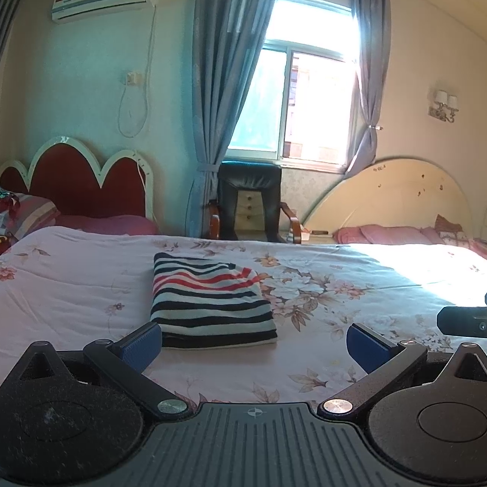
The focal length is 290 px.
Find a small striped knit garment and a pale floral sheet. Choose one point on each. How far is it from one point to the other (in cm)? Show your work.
Small striped knit garment: pixel (205, 303), depth ≈ 49.5 cm
Pale floral sheet: pixel (67, 288), depth ≈ 54.0 cm
Difference across the image ≈ 33.9 cm
Depth difference = 54.0 - 49.5 = 4.5 cm
Total distance = √(difference across the image² + depth difference²) = √(33.9² + 4.5²) = 34.2 cm
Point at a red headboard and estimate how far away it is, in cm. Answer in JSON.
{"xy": [65, 173], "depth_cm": 171.2}
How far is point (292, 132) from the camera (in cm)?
199.1
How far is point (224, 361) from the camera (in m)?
0.426
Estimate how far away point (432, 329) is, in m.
0.550
